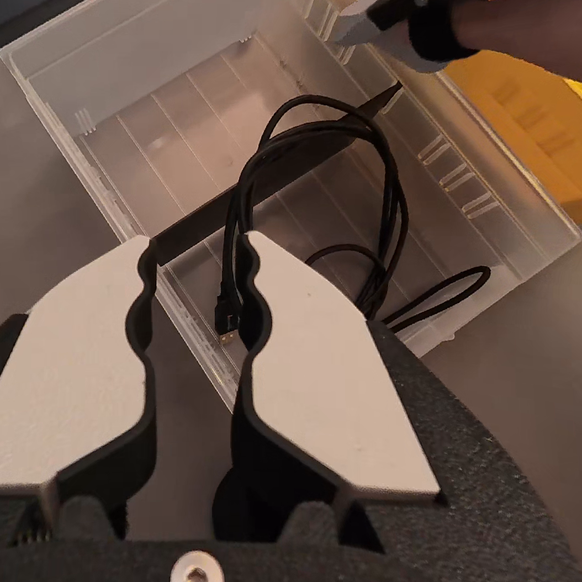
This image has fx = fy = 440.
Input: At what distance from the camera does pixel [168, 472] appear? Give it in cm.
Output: approx. 30.7 centimeters
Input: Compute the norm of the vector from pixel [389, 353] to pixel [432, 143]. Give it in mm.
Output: approx. 257 millimeters
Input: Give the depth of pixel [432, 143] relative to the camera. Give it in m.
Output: approx. 0.314 meters
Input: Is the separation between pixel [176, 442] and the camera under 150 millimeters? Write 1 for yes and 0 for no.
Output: 0
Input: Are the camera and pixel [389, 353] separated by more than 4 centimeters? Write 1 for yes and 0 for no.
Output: 1
